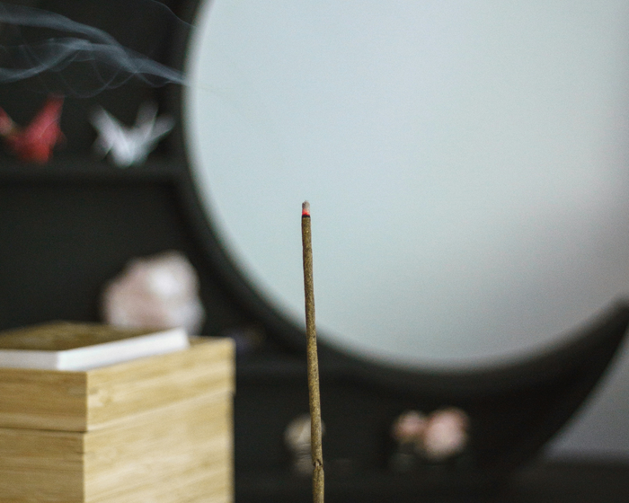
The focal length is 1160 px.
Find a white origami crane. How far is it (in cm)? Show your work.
Location: (128, 136)
Endpoints: (94, 143), (172, 125)
Apparent span = √((172 - 94)² + (143 - 125)²) = 80 px
Physical span ≈ 6.4 cm
Depth = focal length · physical span / apparent span = 1160 · 6.4 / 80 = 92.8 cm
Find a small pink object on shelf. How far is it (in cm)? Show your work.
Location: (155, 295)
Endpoints: (102, 298), (198, 292)
Apparent span = √((198 - 102)² + (298 - 292)²) = 96 px
Physical span ≈ 7.4 cm
Depth = focal length · physical span / apparent span = 1160 · 7.4 / 96 = 89.4 cm
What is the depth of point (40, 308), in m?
0.936
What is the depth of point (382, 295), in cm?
95.1
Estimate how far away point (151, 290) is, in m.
0.898
